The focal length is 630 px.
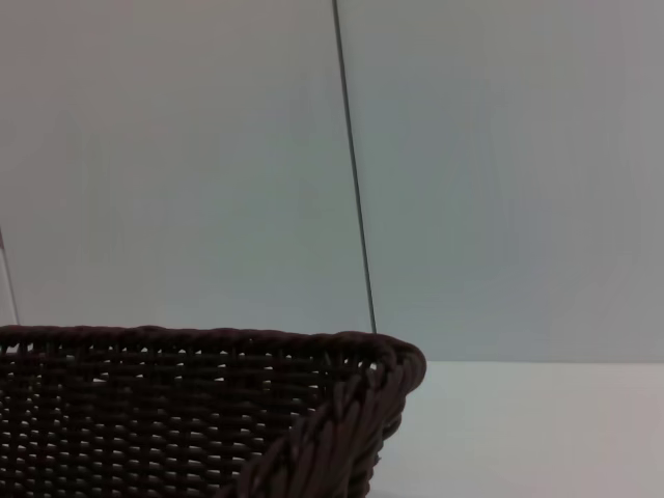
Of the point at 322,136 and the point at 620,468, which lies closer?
the point at 620,468

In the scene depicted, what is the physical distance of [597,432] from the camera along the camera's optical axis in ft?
1.451

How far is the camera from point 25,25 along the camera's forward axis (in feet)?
2.022

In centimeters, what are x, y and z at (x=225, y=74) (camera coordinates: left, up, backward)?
(10.2, 15.8, -56.7)

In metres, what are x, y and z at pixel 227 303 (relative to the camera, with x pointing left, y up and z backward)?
(0.111, -0.053, -0.624)

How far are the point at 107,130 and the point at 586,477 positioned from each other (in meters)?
0.511

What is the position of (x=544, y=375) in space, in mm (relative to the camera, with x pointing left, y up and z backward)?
(-173, -105, -535)

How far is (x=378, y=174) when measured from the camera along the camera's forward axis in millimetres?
547

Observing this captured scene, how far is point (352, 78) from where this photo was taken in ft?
1.750

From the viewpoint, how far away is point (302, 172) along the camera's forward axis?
567 millimetres

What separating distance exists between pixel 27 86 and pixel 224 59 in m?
0.219

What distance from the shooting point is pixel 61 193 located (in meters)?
0.651

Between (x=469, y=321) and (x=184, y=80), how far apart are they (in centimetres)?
33.9

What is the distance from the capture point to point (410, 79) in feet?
1.702

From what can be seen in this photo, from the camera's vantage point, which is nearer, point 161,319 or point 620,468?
point 620,468

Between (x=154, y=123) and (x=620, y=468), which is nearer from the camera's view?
(x=620, y=468)

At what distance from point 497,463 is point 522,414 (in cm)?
6.9

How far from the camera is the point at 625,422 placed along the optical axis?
1.477ft

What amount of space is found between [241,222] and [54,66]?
23.9cm

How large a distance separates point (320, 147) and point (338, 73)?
0.065 m

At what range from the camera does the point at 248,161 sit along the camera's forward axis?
1.904 feet
